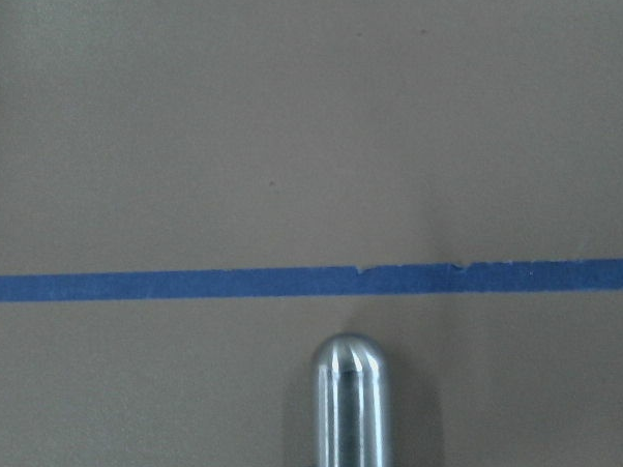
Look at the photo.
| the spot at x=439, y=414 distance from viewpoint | 155mm |
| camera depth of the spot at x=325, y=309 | 163mm |
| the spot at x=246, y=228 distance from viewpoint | 168mm |
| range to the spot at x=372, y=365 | 153mm |
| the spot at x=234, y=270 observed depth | 168mm |
